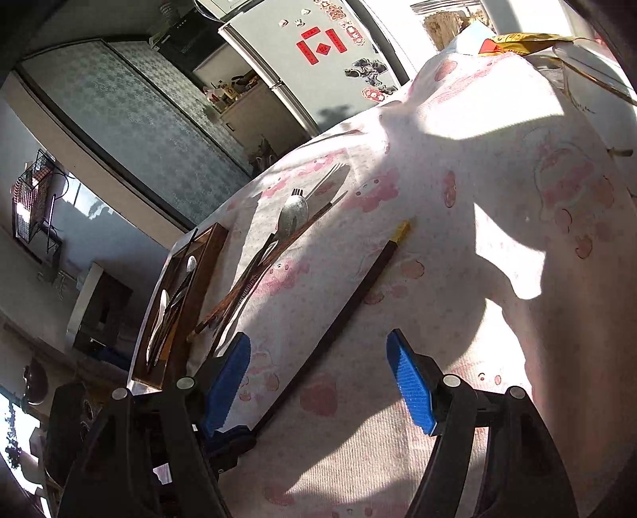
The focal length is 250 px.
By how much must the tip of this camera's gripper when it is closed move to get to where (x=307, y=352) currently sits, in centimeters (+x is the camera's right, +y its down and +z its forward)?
(-0.8, 2.6, 4.7)

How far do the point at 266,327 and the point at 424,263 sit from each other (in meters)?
0.147

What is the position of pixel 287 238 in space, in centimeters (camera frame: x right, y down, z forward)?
(-3.3, -3.3, 26.4)

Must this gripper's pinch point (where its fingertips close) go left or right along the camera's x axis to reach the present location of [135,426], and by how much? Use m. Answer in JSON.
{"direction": "left", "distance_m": 0.063}

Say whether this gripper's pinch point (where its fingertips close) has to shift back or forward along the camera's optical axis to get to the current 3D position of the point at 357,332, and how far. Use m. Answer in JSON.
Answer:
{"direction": "forward", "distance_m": 0.033}

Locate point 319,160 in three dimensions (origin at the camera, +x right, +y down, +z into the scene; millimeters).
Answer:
(2, -161, 340)

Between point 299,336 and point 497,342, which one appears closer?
point 497,342

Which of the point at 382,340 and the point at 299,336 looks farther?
the point at 299,336

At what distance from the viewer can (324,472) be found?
11.5 centimetres

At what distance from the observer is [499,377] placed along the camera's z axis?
0.297ft

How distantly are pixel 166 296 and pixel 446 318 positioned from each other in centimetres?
39.5

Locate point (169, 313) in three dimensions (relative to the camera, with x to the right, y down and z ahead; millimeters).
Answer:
(-234, 71, 330)

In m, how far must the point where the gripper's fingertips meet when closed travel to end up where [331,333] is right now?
0.046

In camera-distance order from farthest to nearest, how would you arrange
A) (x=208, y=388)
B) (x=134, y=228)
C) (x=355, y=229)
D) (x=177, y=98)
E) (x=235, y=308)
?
1. (x=177, y=98)
2. (x=134, y=228)
3. (x=235, y=308)
4. (x=355, y=229)
5. (x=208, y=388)

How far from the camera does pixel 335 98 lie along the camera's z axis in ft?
2.276

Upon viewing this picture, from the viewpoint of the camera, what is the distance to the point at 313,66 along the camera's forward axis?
59.6cm

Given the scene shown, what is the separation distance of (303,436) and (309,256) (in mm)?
157

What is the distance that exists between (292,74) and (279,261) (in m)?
0.725

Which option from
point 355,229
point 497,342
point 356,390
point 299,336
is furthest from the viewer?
point 355,229

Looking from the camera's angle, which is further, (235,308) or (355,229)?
(235,308)

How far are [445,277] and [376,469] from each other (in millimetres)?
126

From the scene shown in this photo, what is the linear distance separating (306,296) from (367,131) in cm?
25.3

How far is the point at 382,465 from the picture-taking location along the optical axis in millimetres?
101

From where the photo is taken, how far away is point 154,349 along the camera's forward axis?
1.033ft

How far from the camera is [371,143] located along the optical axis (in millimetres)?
285

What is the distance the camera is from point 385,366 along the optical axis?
0.450 ft

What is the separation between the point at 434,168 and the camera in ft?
0.475
